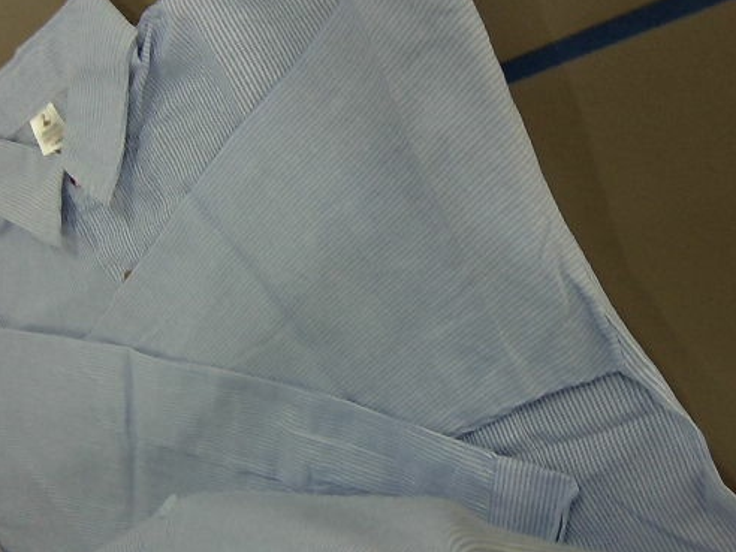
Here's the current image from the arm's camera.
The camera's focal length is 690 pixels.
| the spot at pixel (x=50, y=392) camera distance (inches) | 19.3 |
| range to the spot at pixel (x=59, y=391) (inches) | 19.1 |
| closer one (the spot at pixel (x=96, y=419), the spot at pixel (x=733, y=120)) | spot at pixel (x=733, y=120) |
